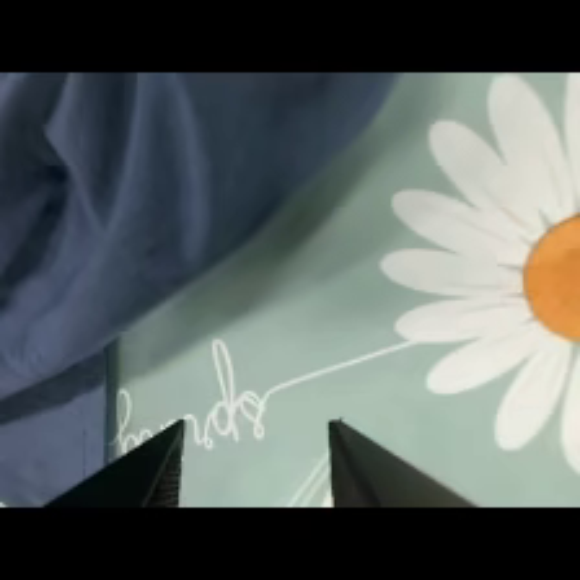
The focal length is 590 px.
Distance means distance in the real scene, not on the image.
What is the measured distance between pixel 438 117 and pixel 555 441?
10.2 centimetres

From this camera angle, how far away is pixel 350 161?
188 mm

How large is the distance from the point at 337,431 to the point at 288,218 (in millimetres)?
74

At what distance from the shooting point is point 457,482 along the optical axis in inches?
7.75

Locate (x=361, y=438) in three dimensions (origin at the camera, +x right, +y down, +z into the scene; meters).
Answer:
(0.033, 0.035, 0.177)

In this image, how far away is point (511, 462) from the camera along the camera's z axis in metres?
0.19

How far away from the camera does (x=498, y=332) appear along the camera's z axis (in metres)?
0.18

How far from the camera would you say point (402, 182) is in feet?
0.60

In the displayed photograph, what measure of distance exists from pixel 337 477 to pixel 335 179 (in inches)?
3.73

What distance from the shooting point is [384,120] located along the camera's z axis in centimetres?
17.9

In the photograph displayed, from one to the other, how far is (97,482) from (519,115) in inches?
5.75

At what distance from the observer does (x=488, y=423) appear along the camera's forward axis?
0.19 meters

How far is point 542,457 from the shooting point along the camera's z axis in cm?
18.1

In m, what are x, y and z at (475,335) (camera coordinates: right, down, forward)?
(0.070, 0.004, 0.186)

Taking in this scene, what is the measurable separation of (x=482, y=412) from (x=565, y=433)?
23 millimetres

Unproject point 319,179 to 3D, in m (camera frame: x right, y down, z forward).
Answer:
(0.022, -0.047, 0.195)

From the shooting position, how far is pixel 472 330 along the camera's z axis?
18.6 centimetres

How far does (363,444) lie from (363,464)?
0.01 metres
